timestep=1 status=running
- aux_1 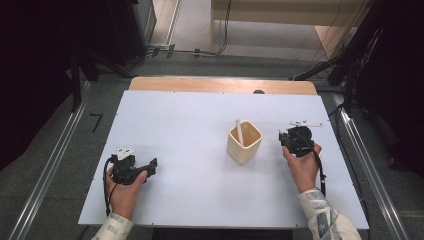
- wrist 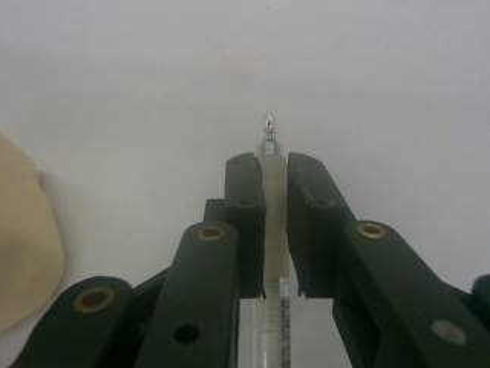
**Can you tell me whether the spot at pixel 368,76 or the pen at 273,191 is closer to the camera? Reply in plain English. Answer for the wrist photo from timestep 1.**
Between the pen at 273,191 and the spot at pixel 368,76, the nearer to the camera turns out to be the pen at 273,191.

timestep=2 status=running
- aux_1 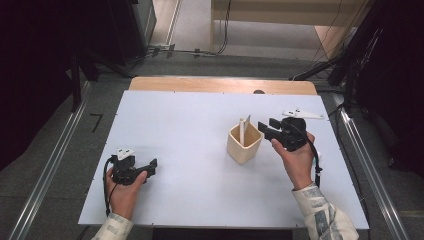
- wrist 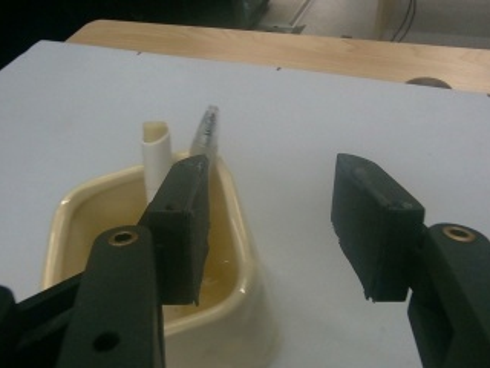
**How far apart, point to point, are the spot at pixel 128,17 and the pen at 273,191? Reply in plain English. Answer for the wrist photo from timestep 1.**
The 3D distance between the spot at pixel 128,17 and the pen at 273,191 comes to 176 mm.

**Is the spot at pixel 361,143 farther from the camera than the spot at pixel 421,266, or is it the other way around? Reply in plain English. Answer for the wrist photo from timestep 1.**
Comparing the spot at pixel 361,143 with the spot at pixel 421,266, the object at greater depth is the spot at pixel 361,143.

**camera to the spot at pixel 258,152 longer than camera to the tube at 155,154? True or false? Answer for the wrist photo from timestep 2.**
True.

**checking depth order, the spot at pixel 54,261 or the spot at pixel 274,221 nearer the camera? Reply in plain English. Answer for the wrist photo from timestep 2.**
When the spot at pixel 54,261 and the spot at pixel 274,221 are compared by distance to the camera, the closer is the spot at pixel 54,261.

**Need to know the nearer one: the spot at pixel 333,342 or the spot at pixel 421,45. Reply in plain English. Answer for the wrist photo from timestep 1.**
Of the spot at pixel 333,342 and the spot at pixel 421,45, the one in front from the camera's view is the spot at pixel 333,342.

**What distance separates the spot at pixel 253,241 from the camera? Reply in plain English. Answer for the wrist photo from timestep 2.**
The photo places the spot at pixel 253,241 at a depth of 246 mm.

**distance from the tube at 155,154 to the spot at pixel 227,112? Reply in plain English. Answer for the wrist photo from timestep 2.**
The spot at pixel 227,112 lies at a distance from the tube at 155,154 of about 207 mm.

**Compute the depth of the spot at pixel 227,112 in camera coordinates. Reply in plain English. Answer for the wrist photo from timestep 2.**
From where the picture was taken, the spot at pixel 227,112 is about 337 mm away.

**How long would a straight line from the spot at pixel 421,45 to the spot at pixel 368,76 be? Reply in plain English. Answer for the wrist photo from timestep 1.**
The distance of the spot at pixel 421,45 from the spot at pixel 368,76 is about 41 mm.

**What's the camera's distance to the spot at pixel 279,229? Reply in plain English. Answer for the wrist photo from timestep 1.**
The spot at pixel 279,229 lies at roughly 97 mm from the camera.

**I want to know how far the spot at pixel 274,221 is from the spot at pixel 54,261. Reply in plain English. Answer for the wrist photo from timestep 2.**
The estimated distance from the spot at pixel 54,261 to the spot at pixel 274,221 is 154 mm.

